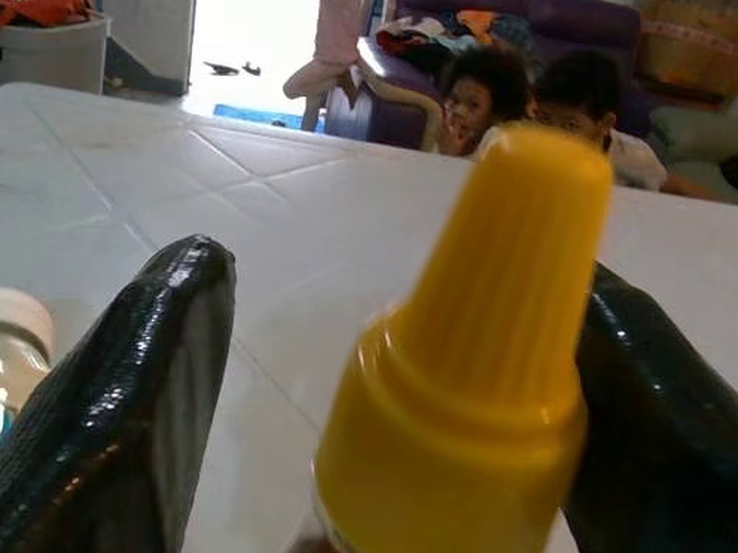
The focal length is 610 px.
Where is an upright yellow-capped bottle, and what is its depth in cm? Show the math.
Position in the image: (466, 369)
Edge pixels: (357, 339), (587, 425)
Apparent size = √((587 - 357)² + (425 - 339)²) = 246 px
Real size ≈ 2.7 cm
Depth = focal length · real size / apparent size = 610 · 2.7 / 246 = 6.7 cm
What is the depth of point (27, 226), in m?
0.33
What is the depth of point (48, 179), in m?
0.39
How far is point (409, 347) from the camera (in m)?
0.07
